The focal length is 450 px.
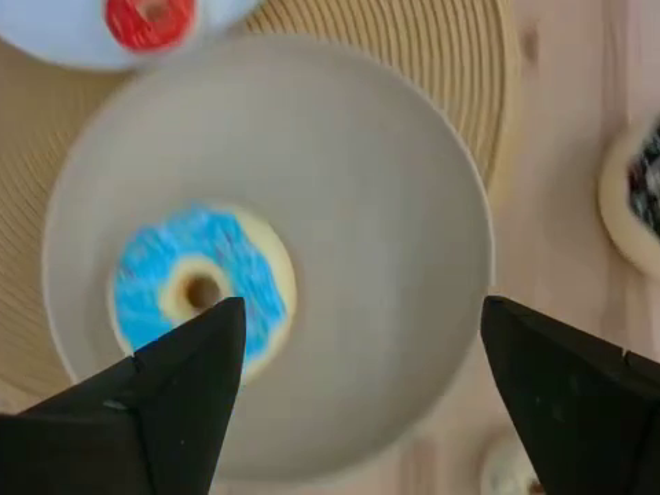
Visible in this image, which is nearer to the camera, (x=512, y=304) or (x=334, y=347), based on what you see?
(x=512, y=304)

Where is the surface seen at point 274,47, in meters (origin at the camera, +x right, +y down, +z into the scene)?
(-0.026, -0.092, 0.205)

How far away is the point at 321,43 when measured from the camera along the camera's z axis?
20.1 cm

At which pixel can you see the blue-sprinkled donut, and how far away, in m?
[200,292], 0.203 m

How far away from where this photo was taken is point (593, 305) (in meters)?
0.21

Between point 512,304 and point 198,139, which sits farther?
point 198,139

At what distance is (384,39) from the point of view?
0.760 ft

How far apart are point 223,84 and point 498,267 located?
160 millimetres

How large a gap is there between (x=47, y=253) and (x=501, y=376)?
19.6 centimetres

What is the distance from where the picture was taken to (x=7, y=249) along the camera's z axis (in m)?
0.24

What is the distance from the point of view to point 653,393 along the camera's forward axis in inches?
2.41

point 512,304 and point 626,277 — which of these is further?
point 626,277

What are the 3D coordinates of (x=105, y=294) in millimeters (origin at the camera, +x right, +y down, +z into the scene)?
(-106, 22, 211)

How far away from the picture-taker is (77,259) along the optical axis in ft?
0.68

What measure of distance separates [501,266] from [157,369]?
0.18 meters

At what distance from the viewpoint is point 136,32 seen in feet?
0.72

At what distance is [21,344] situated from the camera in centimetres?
23.0

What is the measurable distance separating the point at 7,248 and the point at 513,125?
27.0cm
